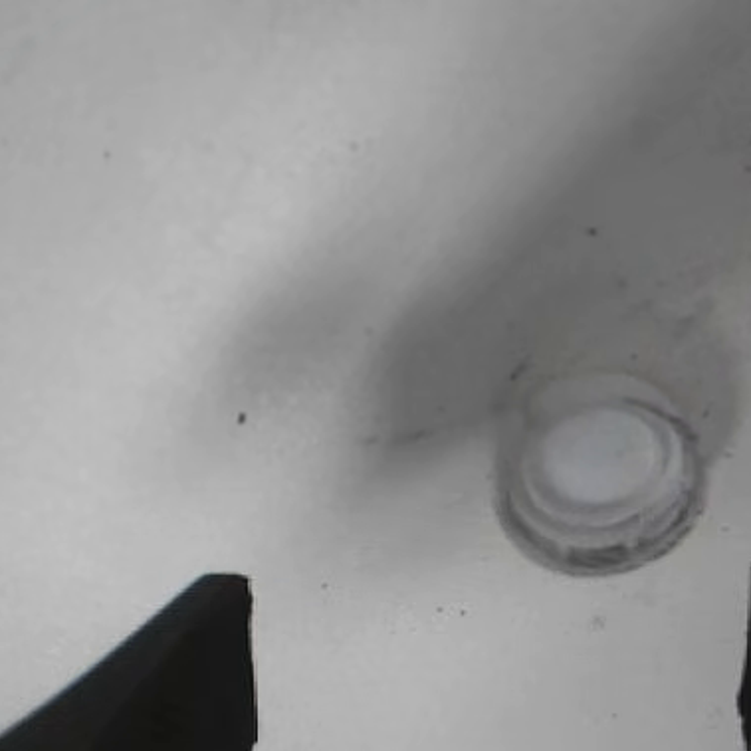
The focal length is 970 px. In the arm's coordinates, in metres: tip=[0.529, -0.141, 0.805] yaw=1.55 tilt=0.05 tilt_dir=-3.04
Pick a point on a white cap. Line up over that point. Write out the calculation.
White cap: at (601, 474)
Spot straight below the gripper: (504, 534)
Offset right in the image ≈ 0.015 m
Offset up in the image ≈ 0.010 m
Image right, in the arm's axes = (cos(yaw), sin(yaw)) = (cos(1.55), sin(1.55)) = (0.021, 1.000)
Image up, in the arm's axes = (-sin(yaw), cos(yaw)) = (-1.000, 0.021)
Move = offset right × image right + offset up × image up = 0.015 × (0.021, 1.000) + 0.010 × (-1.000, 0.021) = (-0.010, 0.015) m
Target = tip + move = (0.529, -0.141) + (-0.010, 0.015) = (0.519, -0.126) m
Distance to move = √((-0.010)² + 0.015²) = 0.018 m
Lined up to begin with (within 0.02 m)? 0.018 < 0.02, so yes
